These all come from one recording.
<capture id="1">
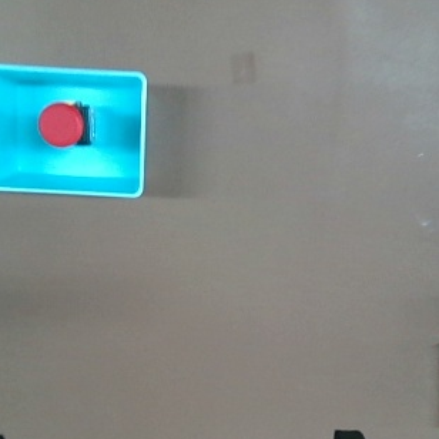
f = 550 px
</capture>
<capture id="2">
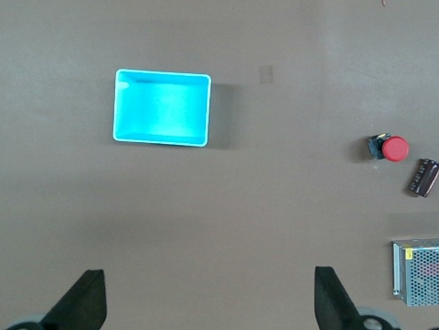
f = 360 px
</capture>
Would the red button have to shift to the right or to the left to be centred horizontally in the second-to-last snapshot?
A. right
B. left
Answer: A
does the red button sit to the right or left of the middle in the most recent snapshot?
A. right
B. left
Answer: A
